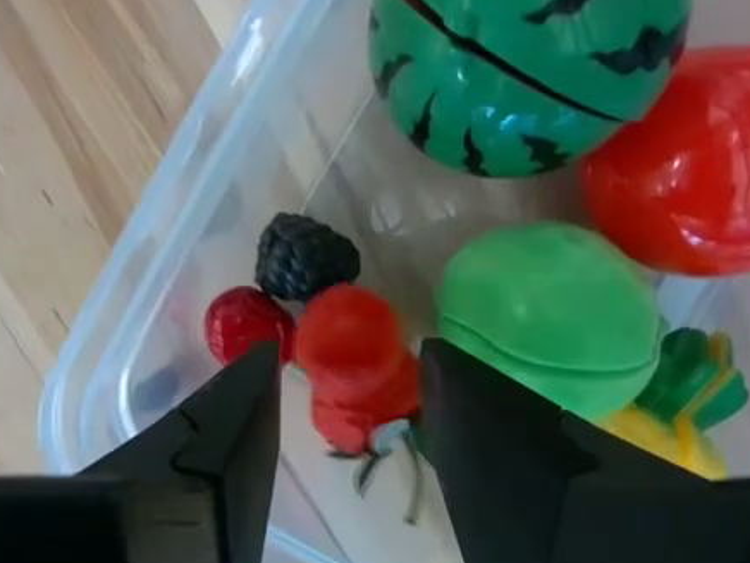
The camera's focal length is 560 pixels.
Input: Would the black berry at (308,257) go between two walls 5 centimetres apart?
[A] Yes
[B] No
Output: [A] Yes
